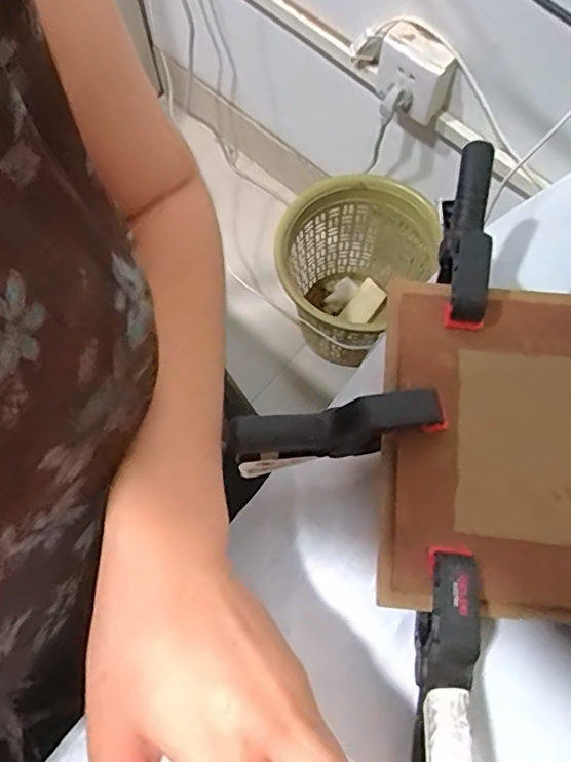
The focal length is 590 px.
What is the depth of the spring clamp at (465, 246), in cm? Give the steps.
Opposite edges: (472, 141), (460, 328)
Physical size: about 11.0 cm
Apparent size = sqrt((472 - 460)^2 + (328 - 141)^2) = 187 px
Depth = focal length * physical size / apparent size = 590 * 11.0 / 187 = 34.7 cm
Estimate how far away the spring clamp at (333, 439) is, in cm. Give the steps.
Opposite edges: (225, 450), (443, 416)
Physical size: about 11.5 cm
Apparent size = sqrt((443 - 225)^2 + (450 - 416)^2) = 221 px
Depth = focal length * physical size / apparent size = 590 * 11.5 / 221 = 30.7 cm
